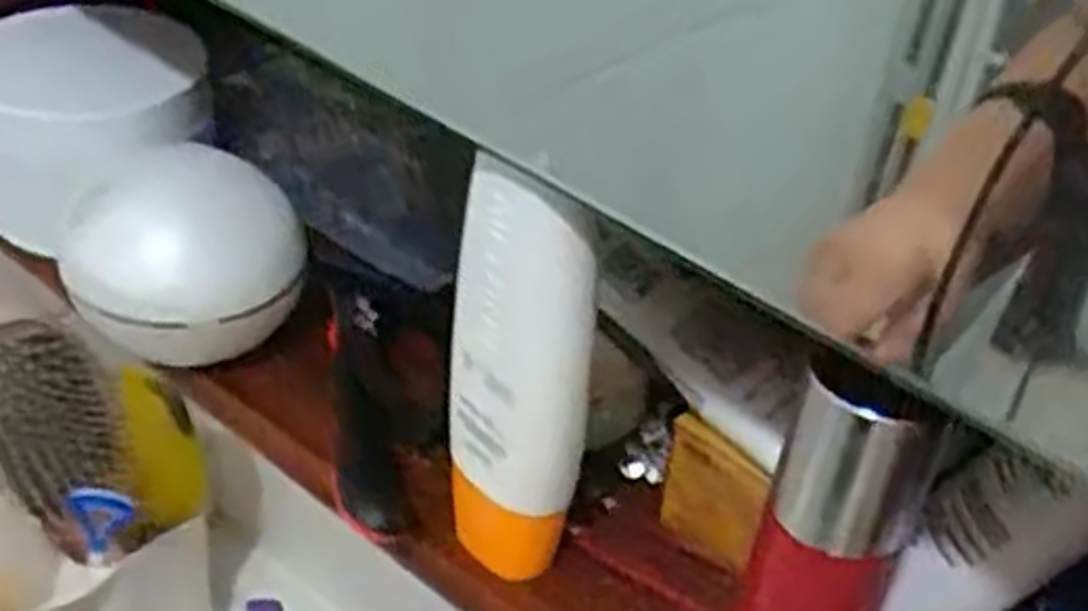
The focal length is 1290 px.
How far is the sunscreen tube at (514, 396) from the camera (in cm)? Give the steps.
Edges: (536, 185), (503, 582)
Actual span ≈ 10.1 cm
Apparent span = √((536 − 503)² + (582 − 185)²) = 398 px
Depth = focal length × actual span ÷ apparent span = 1290 × 10.1 ÷ 398 = 32.7 cm
